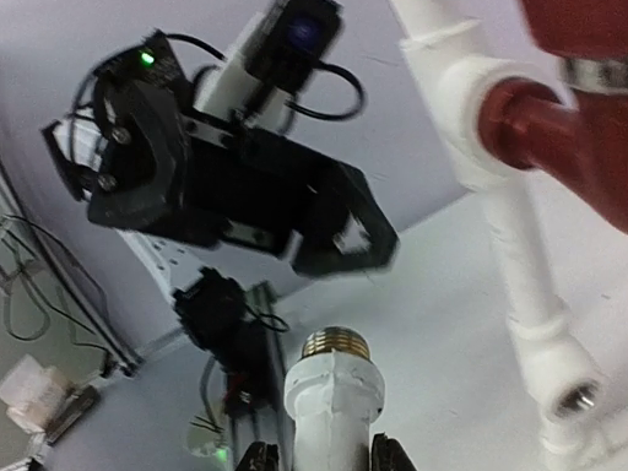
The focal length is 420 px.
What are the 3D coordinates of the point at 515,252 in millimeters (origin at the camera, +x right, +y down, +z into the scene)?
(88, 7, 170)

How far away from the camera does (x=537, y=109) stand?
97 millimetres

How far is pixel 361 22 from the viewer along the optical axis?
2.076ft

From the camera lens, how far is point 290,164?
0.768 feet

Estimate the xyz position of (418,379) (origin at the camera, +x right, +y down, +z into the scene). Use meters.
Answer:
(0.113, 0.156, 0.430)

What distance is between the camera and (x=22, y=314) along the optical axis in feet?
2.371

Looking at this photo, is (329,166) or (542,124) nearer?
(542,124)

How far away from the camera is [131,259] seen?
0.702 meters

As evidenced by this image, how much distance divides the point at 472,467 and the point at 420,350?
175 mm

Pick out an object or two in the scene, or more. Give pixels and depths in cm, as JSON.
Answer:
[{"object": "white faucet", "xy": [331, 425], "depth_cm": 8.7}]

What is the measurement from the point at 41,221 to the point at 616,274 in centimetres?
86.9

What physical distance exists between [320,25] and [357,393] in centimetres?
17.8

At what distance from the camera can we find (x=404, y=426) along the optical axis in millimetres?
385

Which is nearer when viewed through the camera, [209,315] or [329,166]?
[329,166]

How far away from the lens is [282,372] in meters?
0.557

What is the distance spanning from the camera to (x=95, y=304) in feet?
2.286

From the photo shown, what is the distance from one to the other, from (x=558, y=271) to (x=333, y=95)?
435 millimetres

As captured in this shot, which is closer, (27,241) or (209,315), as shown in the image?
(209,315)
